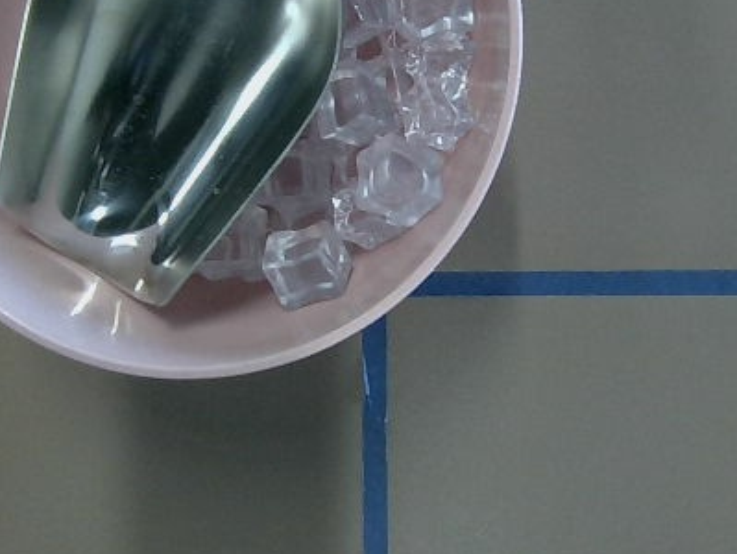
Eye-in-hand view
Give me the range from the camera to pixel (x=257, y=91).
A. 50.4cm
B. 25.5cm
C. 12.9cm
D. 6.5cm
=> B
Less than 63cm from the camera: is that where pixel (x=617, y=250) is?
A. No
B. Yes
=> B
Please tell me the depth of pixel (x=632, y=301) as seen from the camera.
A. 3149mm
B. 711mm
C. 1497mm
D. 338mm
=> D
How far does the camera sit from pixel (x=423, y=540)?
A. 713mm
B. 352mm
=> B
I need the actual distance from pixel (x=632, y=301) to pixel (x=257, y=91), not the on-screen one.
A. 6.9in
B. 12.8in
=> A
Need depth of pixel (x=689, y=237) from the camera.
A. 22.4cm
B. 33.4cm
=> B
